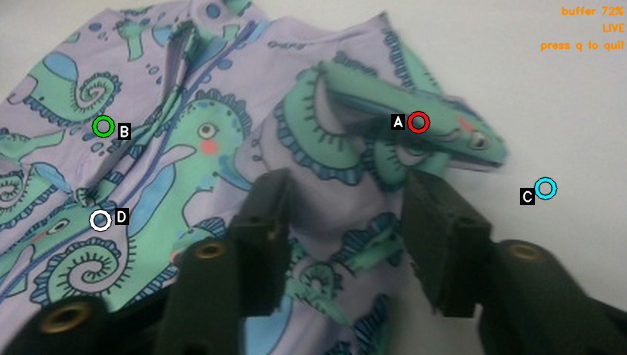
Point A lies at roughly 103mm from the camera.
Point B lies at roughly 180mm from the camera.
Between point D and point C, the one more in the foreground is point C.
